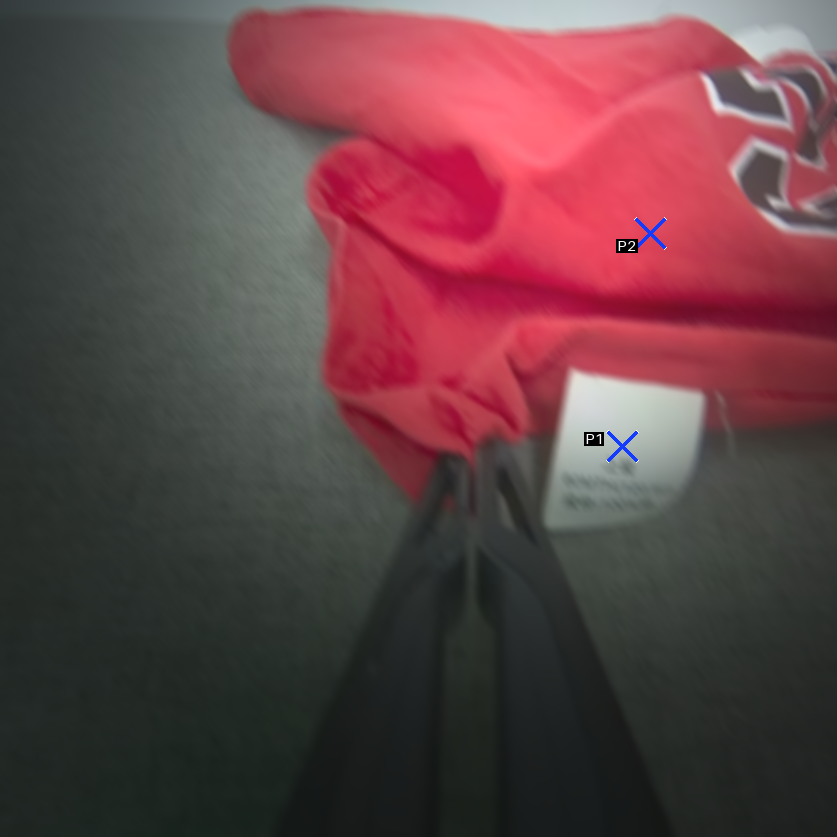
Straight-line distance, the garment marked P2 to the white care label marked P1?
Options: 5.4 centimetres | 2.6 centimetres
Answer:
5.4 centimetres
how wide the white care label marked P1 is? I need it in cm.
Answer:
2.9 centimetres
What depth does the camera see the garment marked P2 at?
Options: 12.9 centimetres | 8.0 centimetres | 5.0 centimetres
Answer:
12.9 centimetres
